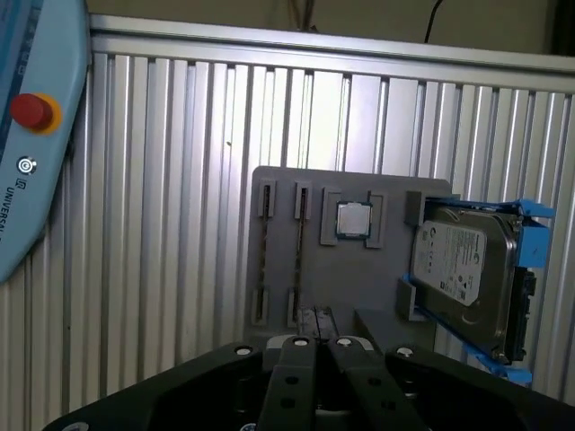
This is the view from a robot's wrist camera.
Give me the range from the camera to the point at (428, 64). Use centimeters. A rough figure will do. 36 cm
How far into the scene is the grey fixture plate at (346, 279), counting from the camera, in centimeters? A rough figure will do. 37 cm
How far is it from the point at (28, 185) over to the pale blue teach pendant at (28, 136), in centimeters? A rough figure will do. 5 cm
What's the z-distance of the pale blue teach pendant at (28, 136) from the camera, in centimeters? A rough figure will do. 32 cm
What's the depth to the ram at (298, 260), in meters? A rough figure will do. 0.37 m
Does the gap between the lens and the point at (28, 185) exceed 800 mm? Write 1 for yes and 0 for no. 0
